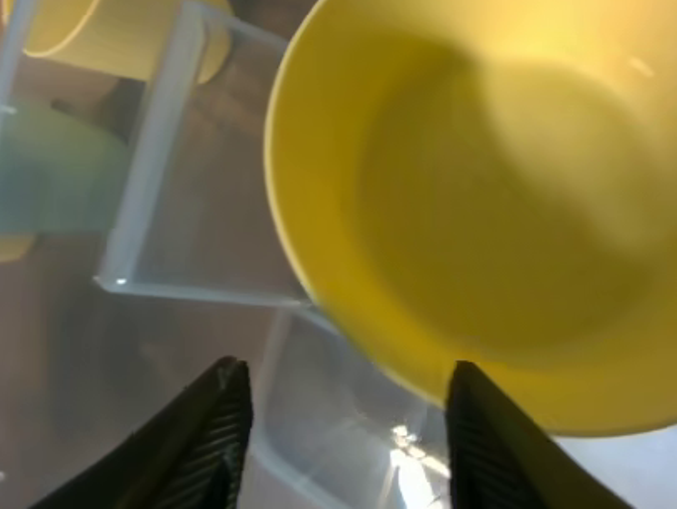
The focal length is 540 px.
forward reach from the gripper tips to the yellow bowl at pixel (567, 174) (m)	0.067
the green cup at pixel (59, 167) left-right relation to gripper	left
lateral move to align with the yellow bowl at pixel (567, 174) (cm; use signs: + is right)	6.2
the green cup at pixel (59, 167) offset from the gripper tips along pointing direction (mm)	187
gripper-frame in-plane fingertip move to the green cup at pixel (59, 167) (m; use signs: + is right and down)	-0.146, 0.025
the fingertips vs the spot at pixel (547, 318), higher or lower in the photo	lower
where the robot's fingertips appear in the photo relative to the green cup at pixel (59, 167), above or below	below
